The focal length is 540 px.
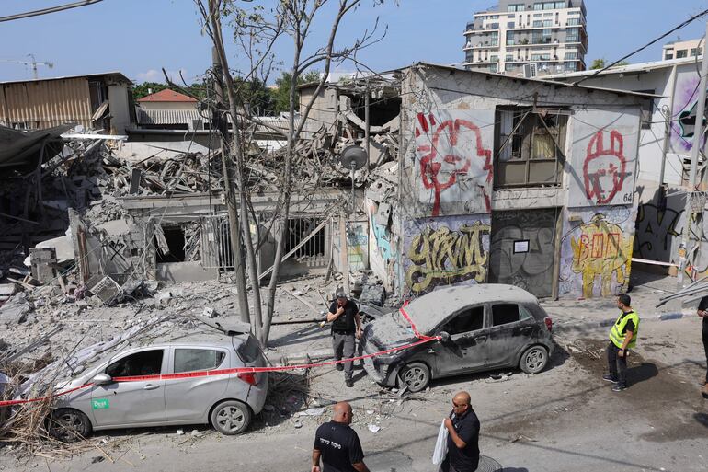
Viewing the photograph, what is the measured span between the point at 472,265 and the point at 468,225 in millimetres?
1001

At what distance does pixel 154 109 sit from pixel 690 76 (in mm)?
37385

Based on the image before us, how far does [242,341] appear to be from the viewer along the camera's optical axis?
8.26 metres

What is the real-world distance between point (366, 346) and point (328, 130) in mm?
11127

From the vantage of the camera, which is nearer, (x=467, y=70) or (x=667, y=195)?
(x=467, y=70)

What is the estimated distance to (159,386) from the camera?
25.3 ft

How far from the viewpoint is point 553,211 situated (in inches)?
546

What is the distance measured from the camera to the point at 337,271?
1587cm

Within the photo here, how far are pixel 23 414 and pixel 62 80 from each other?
2352cm

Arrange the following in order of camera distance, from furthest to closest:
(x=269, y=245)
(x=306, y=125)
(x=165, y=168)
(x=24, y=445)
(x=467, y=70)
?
(x=306, y=125) > (x=165, y=168) > (x=269, y=245) > (x=467, y=70) > (x=24, y=445)

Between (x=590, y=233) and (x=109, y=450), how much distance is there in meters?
12.0

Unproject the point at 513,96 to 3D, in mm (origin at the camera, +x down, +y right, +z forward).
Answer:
(-3314, 3783, 12812)

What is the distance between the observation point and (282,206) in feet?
35.9

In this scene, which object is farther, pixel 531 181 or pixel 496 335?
pixel 531 181

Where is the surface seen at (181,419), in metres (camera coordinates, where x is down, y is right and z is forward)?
(2.68, -2.52, 7.91)

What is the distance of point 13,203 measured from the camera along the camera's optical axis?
20.0 meters

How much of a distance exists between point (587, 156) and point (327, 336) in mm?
7905

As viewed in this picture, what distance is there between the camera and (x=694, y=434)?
7.93m

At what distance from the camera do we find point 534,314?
9859mm

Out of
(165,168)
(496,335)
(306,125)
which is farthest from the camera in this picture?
(306,125)

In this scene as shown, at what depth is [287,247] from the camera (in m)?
16.4

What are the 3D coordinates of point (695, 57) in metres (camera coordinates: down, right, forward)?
(-4.78, 9.16, 14.48)

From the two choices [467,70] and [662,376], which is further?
[467,70]
